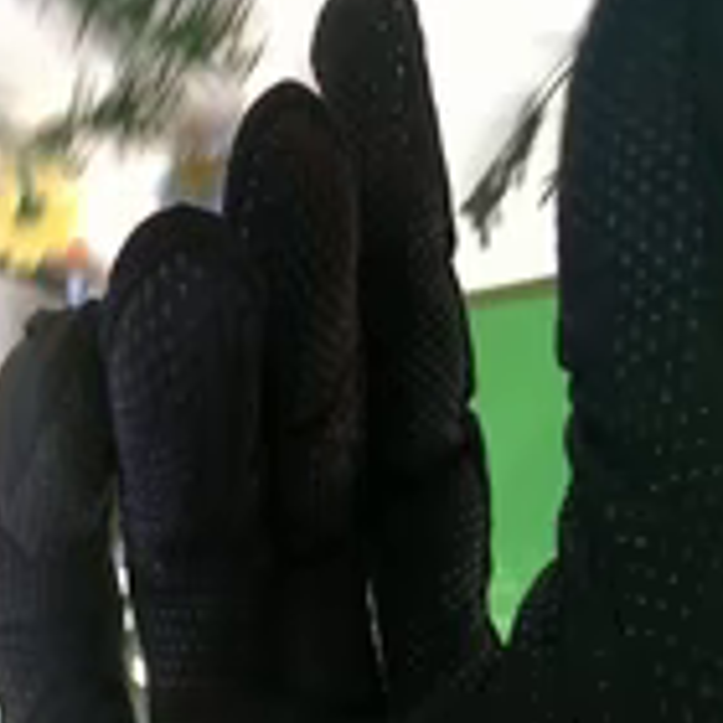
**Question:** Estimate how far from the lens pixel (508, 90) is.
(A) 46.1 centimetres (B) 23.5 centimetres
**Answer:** B

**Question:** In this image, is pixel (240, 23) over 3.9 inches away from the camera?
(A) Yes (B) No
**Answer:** A

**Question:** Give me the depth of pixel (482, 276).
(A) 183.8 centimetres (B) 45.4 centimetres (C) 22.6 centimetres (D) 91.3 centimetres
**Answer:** B

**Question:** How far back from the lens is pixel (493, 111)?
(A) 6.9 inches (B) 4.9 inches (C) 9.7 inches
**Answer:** C

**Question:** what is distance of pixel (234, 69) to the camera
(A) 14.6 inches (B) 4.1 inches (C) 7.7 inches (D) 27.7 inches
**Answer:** C

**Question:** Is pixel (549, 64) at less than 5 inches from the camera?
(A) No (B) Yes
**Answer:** A

